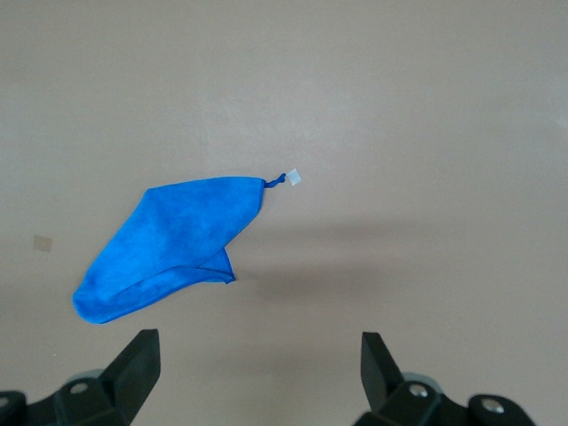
**Question:** The towel at (169, 248) is fixed in place; which horizontal direction should the small white tag at (293, 175) be shifted to reach it? Return JSON.
**Answer:** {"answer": "left"}

**Question:** In the image, going from the towel at (169, 248) to the small white tag at (293, 175), is the direction up or down? Return JSON.
**Answer:** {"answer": "up"}

